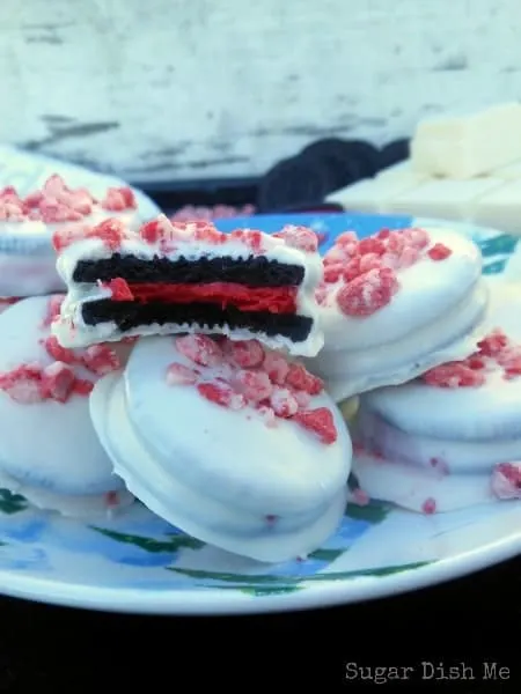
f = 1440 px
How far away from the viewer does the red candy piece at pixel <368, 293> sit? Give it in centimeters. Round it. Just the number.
29
